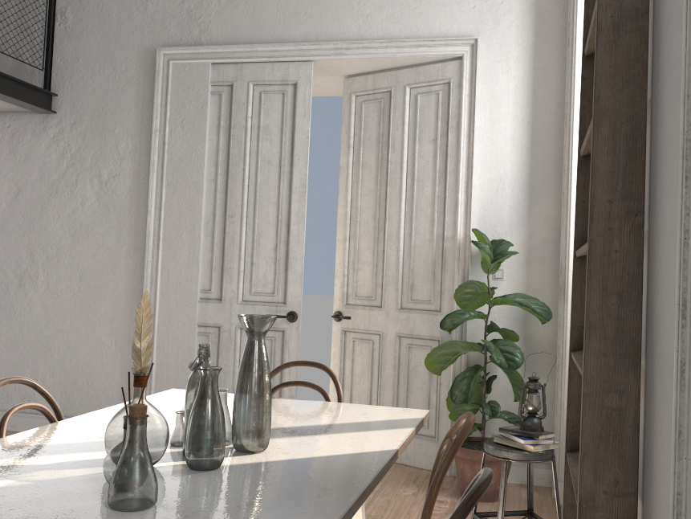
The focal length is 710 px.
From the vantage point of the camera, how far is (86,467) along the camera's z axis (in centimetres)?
181

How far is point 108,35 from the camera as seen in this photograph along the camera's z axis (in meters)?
5.50

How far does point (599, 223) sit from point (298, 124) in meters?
3.96

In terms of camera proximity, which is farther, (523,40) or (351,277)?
(351,277)

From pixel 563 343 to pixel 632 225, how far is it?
121 inches

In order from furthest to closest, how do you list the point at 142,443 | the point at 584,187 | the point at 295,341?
the point at 295,341
the point at 584,187
the point at 142,443

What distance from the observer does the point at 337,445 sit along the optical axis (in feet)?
7.02

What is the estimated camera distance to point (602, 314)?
132 centimetres

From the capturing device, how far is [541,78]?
466 cm

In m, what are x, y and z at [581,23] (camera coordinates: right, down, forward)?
(1.43, -1.43, 4.25)

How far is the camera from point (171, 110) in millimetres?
5339

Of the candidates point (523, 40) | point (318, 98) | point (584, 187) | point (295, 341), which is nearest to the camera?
point (584, 187)

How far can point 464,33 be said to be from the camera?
480cm

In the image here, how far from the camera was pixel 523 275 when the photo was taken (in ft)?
15.2

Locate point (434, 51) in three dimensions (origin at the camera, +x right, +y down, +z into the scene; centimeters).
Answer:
(61, -143, 484)

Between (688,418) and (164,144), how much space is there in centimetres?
497

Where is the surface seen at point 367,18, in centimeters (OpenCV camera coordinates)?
(15, -170, 498)

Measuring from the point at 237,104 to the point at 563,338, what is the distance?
282 cm

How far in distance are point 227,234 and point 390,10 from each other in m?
1.97

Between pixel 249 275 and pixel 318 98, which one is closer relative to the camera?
pixel 249 275

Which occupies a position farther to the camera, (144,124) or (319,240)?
(319,240)

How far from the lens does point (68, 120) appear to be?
5556 mm

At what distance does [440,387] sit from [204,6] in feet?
10.7
